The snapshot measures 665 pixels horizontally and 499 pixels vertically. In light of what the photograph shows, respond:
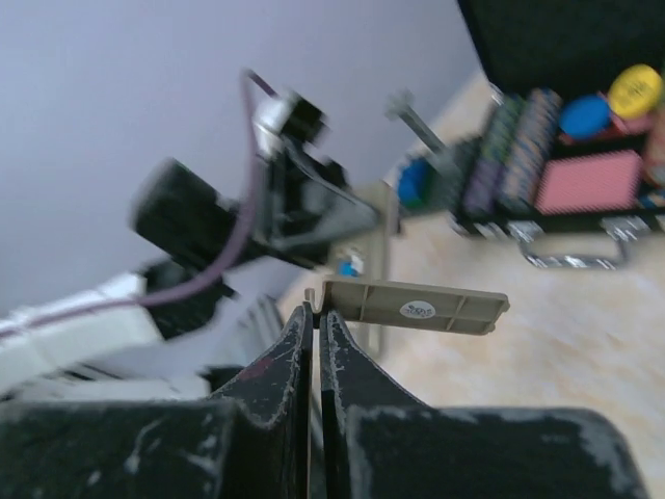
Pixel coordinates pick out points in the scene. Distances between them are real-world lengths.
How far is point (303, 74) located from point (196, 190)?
385 mm

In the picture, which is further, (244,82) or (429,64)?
(429,64)

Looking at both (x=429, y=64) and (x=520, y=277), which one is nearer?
(x=520, y=277)

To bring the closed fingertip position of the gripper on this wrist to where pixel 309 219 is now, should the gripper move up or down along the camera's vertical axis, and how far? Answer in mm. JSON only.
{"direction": "up", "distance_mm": 44}

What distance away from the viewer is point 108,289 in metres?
0.438

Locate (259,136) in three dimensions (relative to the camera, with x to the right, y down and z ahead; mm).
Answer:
(-66, -101, 403)

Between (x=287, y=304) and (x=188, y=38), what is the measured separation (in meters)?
0.444

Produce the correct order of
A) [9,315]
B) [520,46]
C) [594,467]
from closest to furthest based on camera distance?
[594,467], [520,46], [9,315]

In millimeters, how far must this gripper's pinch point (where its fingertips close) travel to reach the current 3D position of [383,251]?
170

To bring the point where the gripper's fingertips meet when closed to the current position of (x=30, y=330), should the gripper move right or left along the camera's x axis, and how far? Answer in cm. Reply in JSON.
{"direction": "left", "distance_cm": 27.6}

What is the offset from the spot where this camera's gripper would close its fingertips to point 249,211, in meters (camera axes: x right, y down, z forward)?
(-0.068, -0.055, 0.244)

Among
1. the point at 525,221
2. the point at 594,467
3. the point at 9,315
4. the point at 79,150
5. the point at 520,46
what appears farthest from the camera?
the point at 9,315

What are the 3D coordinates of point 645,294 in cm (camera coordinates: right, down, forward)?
(27.5, 4.0, 39.2)

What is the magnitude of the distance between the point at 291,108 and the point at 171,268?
0.188m

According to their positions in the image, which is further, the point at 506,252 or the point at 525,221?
the point at 506,252

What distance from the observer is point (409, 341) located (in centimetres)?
55.7

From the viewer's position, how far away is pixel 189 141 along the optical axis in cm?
68.4

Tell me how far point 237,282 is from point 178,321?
15.86 inches

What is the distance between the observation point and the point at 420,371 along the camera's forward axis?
0.522 m

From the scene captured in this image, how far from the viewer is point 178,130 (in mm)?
671

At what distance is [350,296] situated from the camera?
0.142 meters

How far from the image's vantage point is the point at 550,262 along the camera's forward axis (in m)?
0.465

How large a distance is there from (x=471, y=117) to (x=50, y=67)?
0.599m

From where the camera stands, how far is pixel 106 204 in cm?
68.7

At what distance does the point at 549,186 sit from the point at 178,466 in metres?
0.532

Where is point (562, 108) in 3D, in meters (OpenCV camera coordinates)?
(0.275, -0.168, 0.535)

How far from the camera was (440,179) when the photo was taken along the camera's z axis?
2.142ft
